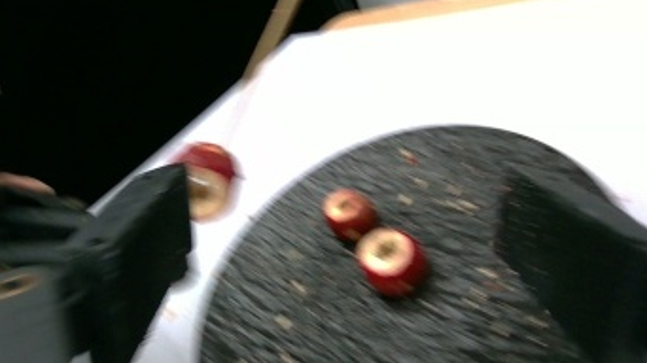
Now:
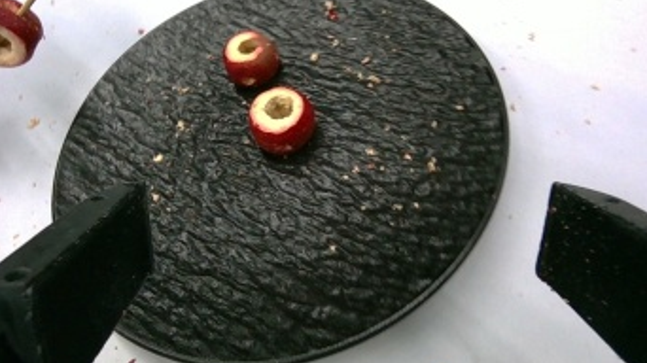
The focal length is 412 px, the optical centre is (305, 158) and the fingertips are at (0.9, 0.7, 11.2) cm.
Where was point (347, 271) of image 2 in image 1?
out of view
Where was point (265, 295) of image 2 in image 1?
out of view
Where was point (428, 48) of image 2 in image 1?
[513, 166]
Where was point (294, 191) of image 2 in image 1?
[423, 330]
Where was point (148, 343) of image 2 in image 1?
out of view
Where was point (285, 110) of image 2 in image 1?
[393, 251]
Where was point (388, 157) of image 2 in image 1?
[512, 276]
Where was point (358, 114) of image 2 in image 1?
[467, 242]
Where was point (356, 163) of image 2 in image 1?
[480, 289]
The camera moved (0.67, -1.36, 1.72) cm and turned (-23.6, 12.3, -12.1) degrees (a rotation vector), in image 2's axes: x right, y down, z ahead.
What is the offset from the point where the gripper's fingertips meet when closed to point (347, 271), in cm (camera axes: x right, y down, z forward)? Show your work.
Same point in image 1: out of view, so can't triangulate
Depth by eye ~ 15.3 cm
Right of the camera = (x - centre x) * depth / focal length = (347 - 305) * 15.3 / 412 = 1.6 cm
Down from the camera = (y - centre y) * depth / focal length = (271 - 158) * 15.3 / 412 = 4.2 cm
Offset = (right, down, depth) - fingertips = (1.6, 4.2, 15.3) - (0.9, 0.7, 11.2) = (0.7, 3.5, 4.1) cm
Between the fingers? no
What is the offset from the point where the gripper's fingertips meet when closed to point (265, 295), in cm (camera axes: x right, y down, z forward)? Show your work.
Same point in image 1: out of view, so can't triangulate
Depth by eye ~ 15.4 cm
Right of the camera = (x - centre x) * depth / focal length = (265 - 305) * 15.4 / 412 = -1.5 cm
Down from the camera = (y - centre y) * depth / focal length = (295 - 158) * 15.4 / 412 = 5.1 cm
Offset = (right, down, depth) - fingertips = (-1.5, 5.1, 15.4) - (0.9, 0.7, 11.2) = (-2.4, 4.4, 4.2) cm
Between the fingers? no
